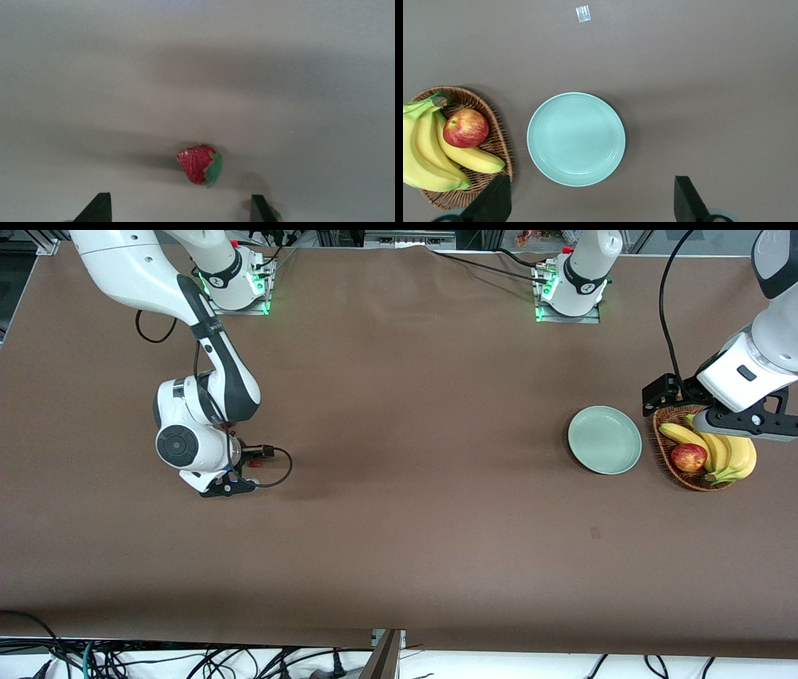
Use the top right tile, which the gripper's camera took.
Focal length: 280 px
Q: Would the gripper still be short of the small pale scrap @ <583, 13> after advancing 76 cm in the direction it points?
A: No.
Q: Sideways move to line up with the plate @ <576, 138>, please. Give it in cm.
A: 6 cm to the left.
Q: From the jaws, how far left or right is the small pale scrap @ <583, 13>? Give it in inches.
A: 2 in to the left.
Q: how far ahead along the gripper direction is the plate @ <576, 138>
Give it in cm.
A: 41 cm.
